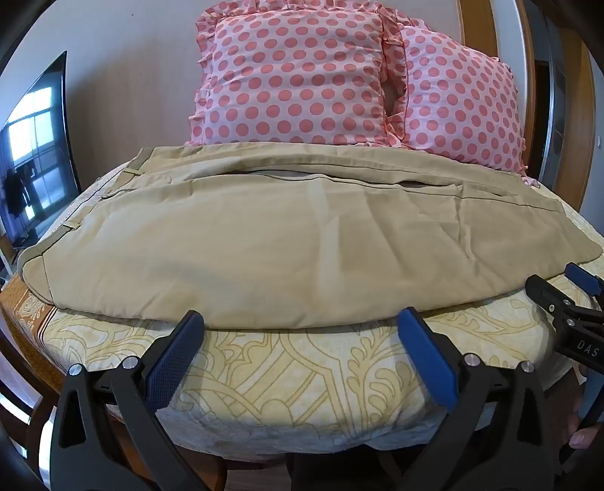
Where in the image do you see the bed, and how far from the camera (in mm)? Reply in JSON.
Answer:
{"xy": [302, 382], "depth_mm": 89}

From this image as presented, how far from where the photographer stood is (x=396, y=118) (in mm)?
476

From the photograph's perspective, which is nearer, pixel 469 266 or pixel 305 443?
pixel 305 443

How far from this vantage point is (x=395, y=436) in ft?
0.25

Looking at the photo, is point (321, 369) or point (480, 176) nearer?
point (321, 369)

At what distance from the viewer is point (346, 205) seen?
0.20 meters

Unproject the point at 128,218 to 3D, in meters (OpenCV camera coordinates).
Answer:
(-0.189, -0.030, 0.201)

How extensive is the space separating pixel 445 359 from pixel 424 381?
0.02m

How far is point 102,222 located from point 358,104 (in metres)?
0.50

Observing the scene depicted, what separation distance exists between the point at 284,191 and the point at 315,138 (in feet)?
0.86

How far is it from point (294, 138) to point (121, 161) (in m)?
0.63

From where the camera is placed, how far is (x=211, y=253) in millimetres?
151

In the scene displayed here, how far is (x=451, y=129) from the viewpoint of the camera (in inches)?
15.64

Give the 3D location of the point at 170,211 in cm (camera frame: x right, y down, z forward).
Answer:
(-12.8, -3.4, 19.9)

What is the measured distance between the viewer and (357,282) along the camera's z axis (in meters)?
0.13

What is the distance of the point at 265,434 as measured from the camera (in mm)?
76

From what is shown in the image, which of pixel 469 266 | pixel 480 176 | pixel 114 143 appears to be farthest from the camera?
pixel 114 143

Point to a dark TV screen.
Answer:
[34,151]

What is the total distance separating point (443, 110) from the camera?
0.39m
